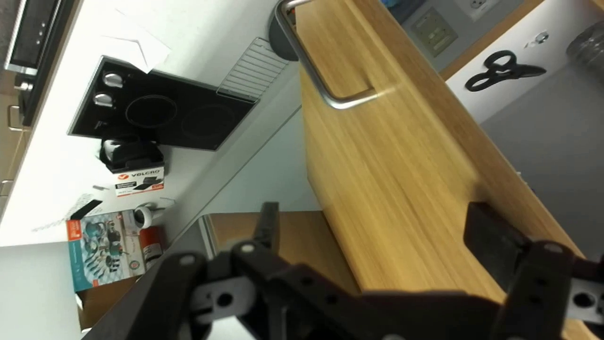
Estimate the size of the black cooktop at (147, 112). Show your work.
Physical size ≈ 47.1 cm
Opposite edges: (86, 95), (228, 134)
Size in the image = √((228 - 86)² + (134 - 95)²) = 147 px
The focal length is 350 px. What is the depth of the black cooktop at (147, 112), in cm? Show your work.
Distance from the camera = focal length × physical size / size in the image = 350 × 47.1 / 147 = 112.1 cm
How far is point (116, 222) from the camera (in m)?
1.453
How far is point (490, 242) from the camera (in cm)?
13.8
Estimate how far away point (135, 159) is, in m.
1.127
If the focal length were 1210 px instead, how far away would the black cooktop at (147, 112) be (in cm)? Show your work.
Distance from the camera = focal length × physical size / size in the image = 1210 × 47.1 / 147 = 387.7 cm
